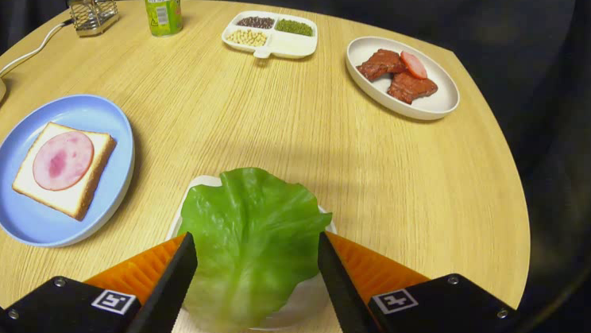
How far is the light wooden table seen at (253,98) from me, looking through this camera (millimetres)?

317

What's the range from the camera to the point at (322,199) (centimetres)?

26

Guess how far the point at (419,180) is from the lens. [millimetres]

282

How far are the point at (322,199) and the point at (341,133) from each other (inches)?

4

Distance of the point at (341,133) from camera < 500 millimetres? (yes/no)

Yes

